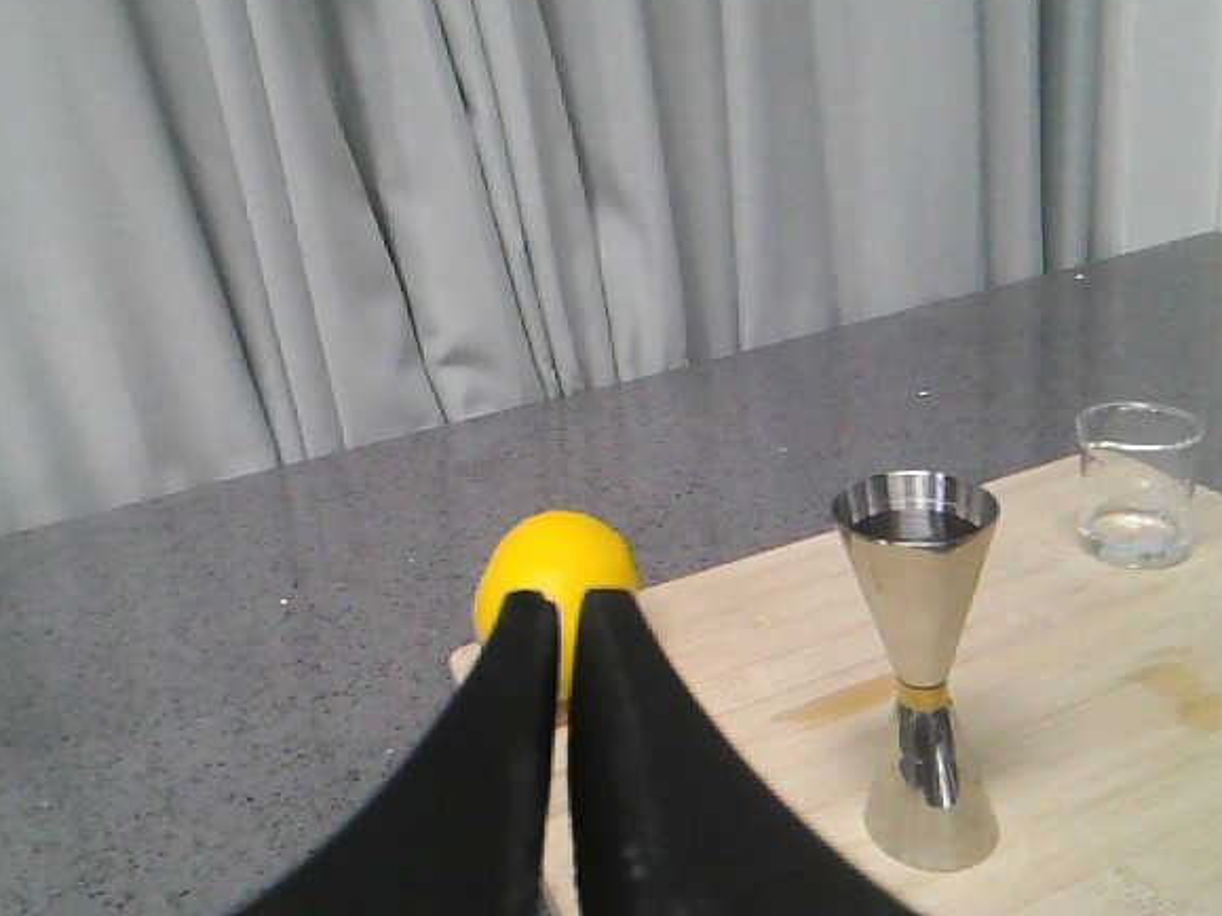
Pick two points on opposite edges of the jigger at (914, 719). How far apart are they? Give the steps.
Real size ≈ 12.4 cm
Edge pixels: (914, 471), (914, 866)
Apparent size = 866 − 471 = 395 px
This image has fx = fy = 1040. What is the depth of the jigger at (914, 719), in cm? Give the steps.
Depth = focal length × real size ÷ apparent size = 1040 × 12.4 ÷ 395 = 32.6 cm
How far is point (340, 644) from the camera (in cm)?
52.5
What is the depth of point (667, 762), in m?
0.080
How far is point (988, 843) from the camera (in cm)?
32.9
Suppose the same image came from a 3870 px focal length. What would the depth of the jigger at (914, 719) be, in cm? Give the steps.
Depth = focal length × real size ÷ apparent size = 3870 × 12.4 ÷ 395 = 121.5 cm
